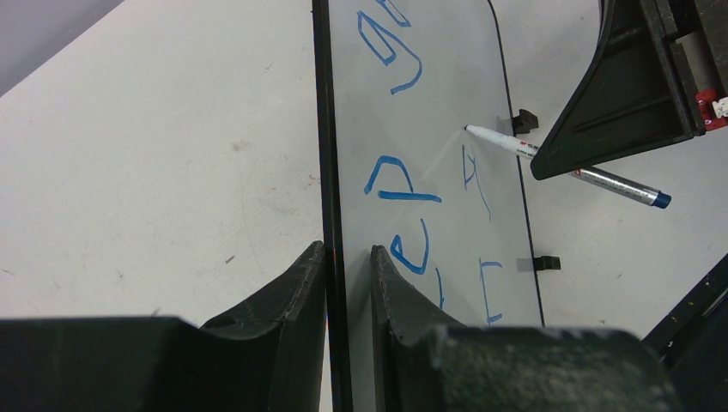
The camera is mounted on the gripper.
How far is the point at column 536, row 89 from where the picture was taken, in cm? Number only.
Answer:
41.9
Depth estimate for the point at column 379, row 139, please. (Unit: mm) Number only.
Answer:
164
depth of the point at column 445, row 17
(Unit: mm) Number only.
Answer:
269
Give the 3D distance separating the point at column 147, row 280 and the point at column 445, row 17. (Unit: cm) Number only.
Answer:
39.1
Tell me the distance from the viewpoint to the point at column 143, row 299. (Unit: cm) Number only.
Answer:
40.0
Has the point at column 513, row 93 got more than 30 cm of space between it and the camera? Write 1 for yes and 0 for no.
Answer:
1
